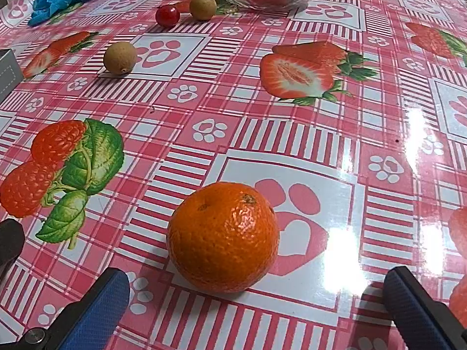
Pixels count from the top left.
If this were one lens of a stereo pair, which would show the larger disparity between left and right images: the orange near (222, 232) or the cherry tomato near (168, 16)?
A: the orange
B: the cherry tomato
A
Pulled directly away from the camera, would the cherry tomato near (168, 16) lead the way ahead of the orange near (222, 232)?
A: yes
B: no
A
